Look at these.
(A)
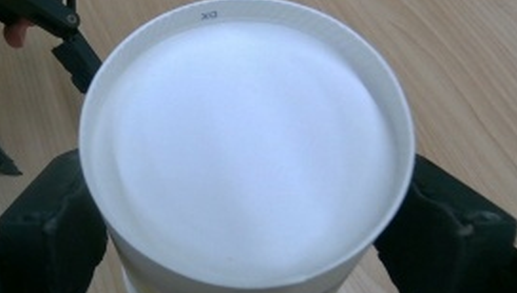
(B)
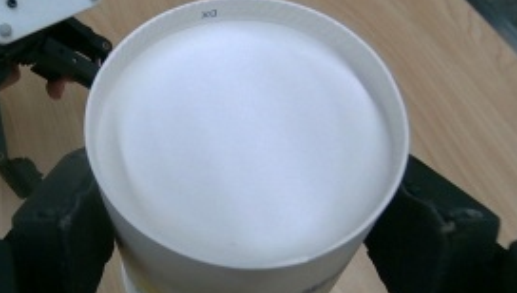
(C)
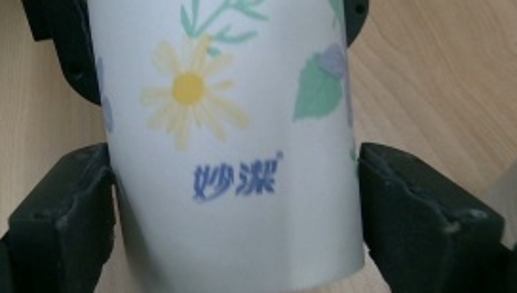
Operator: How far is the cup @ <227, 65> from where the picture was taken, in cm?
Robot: 6.6
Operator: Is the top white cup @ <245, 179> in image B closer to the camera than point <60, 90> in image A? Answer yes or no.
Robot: yes
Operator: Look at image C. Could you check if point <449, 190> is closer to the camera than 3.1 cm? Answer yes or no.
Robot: no
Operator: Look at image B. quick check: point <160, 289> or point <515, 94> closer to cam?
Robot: point <160, 289>
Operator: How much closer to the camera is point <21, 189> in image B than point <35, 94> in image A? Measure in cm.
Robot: 5.6
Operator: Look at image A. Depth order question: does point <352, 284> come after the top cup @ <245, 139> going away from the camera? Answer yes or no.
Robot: yes
